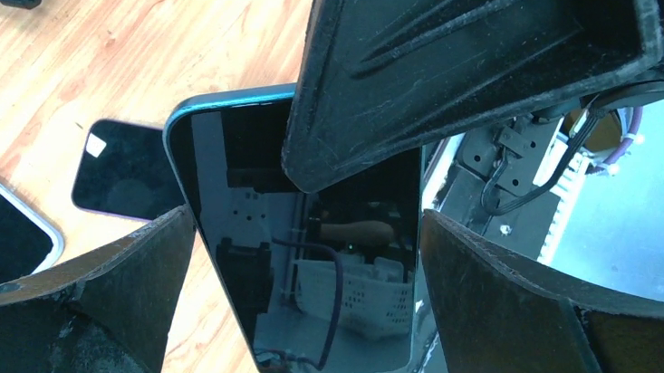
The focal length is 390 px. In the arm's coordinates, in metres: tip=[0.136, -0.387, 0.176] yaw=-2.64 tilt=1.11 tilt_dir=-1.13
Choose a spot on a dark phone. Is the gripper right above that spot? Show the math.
Dark phone: pixel (125, 186)
Going straight down, the gripper lands at: (305, 217)
Gap right in the picture ≈ -0.117 m
Gap up in the picture ≈ 0.034 m
Picture right, in the arm's axes = (cos(yaw), sin(yaw)) = (cos(-2.64), sin(-2.64)) = (-0.877, -0.481)
Picture up, in the arm's axes = (-sin(yaw), cos(yaw)) = (0.481, -0.877)
Move = gap right × picture right + gap up × picture up = -0.117 × (-0.877, -0.481) + 0.034 × (0.481, -0.877) = (0.119, 0.026) m
Target = tip + move = (0.136, -0.387) + (0.119, 0.026) = (0.255, -0.361) m
Length of the move = √(0.119² + 0.026²) = 0.122 m
Lined up (within 0.02 m)? 0.122 ≥ 0.02, so no
